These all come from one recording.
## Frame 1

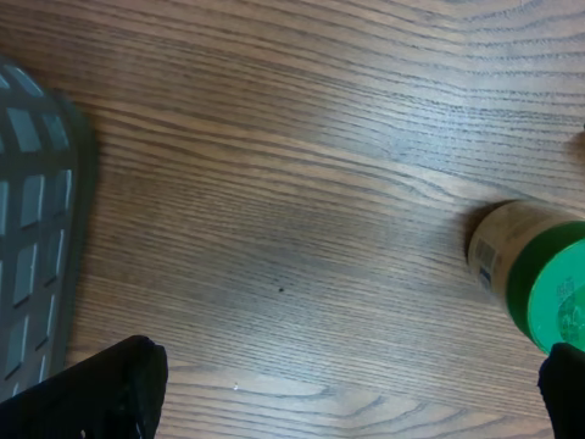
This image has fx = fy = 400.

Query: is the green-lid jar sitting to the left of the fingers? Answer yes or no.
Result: no
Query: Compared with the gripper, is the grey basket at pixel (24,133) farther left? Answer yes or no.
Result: yes
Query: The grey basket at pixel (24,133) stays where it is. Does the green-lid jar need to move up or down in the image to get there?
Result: up
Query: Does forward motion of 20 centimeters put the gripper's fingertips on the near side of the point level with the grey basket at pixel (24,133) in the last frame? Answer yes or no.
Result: no
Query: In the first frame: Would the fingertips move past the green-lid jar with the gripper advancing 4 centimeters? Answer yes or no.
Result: no
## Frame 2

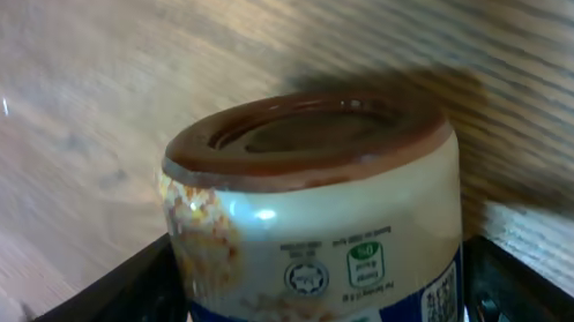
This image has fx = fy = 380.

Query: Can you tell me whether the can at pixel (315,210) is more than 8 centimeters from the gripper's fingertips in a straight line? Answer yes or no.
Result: no
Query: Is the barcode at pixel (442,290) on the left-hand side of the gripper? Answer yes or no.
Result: no
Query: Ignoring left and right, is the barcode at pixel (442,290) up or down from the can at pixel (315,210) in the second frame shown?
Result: down
